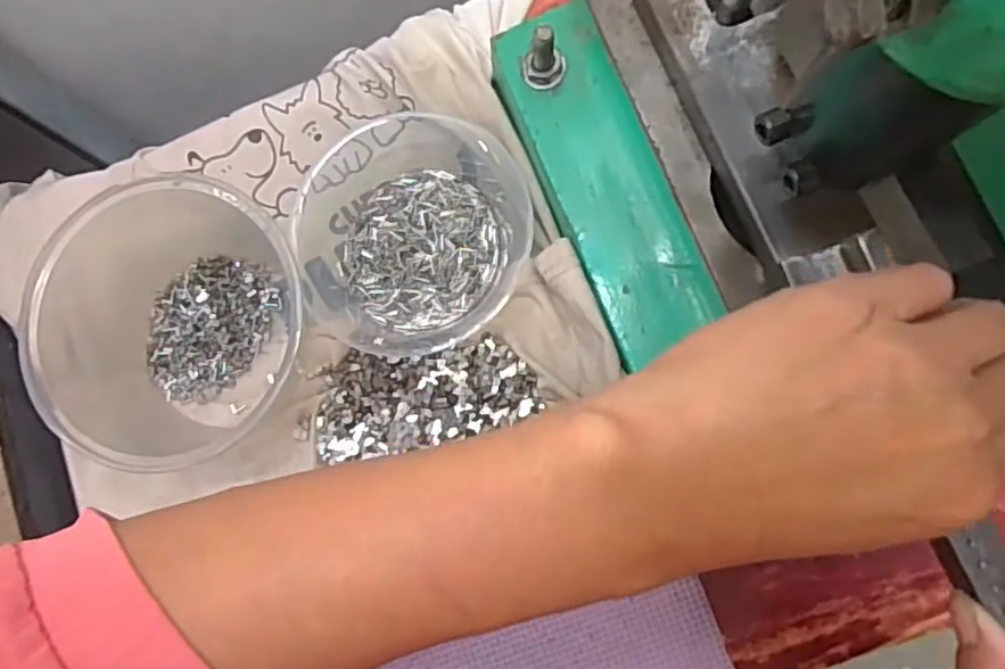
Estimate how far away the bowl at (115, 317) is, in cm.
37.9
